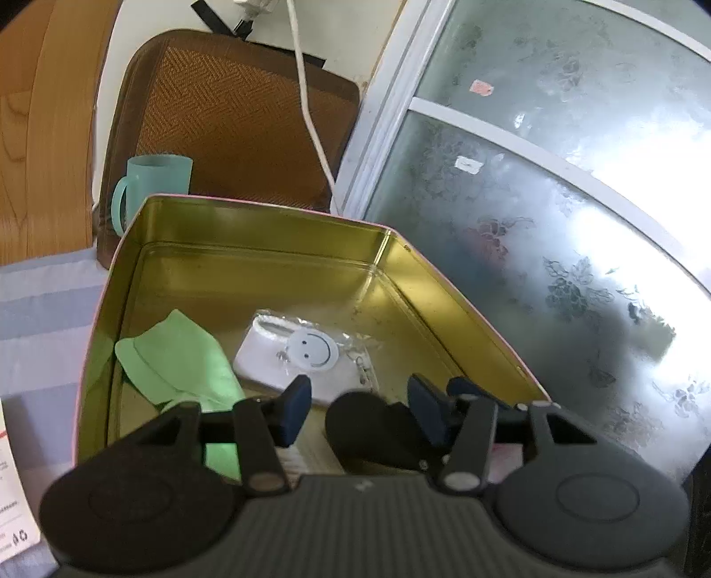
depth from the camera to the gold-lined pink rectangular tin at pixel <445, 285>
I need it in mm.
333 millimeters
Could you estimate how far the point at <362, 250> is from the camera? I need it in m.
0.416 meters
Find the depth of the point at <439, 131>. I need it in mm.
422 millimeters
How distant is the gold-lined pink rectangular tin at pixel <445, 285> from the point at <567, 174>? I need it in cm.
20.9 centimeters
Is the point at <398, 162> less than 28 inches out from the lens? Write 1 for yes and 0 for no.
1
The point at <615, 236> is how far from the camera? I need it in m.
0.298 meters
